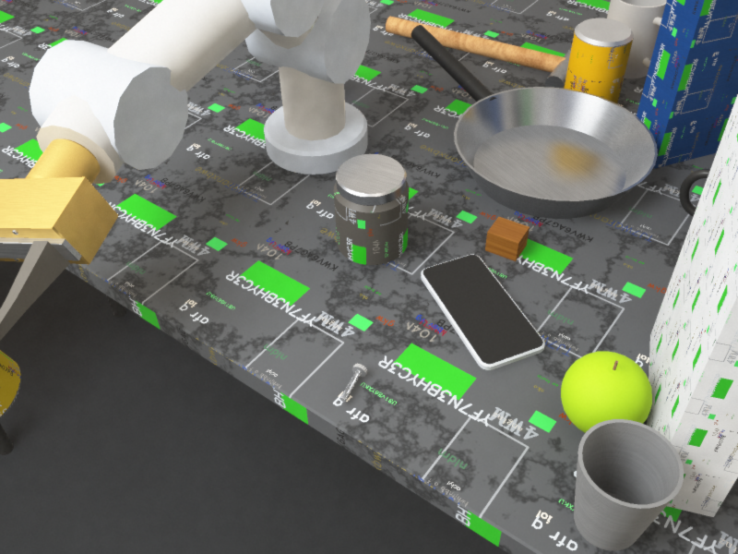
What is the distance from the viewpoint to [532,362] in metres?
0.730

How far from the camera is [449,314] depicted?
0.766 metres

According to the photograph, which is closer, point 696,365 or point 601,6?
point 696,365

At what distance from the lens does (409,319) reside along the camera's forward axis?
0.772m

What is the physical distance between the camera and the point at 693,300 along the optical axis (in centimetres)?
58.1

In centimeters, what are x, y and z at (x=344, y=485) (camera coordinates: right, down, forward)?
(-4.5, 38.2, 140.0)

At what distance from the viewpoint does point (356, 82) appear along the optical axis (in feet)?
3.632

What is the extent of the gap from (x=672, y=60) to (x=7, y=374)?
2.476 feet

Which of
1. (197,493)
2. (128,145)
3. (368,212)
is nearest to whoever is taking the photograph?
(128,145)

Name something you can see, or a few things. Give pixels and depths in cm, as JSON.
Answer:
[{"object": "can", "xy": [599, 57], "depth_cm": 96.6}, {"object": "pan", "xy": [546, 144], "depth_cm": 98.1}]

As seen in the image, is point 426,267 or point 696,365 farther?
point 426,267

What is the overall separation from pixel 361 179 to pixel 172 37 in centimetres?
22.5

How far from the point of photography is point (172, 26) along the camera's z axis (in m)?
0.718

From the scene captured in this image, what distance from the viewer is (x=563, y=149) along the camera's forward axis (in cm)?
97.3

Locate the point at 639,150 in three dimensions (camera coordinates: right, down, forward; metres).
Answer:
(0.329, -0.153, 0.927)

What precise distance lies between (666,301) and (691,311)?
12.0 cm

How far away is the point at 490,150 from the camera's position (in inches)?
38.30

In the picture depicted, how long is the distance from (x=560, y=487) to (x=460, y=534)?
745mm
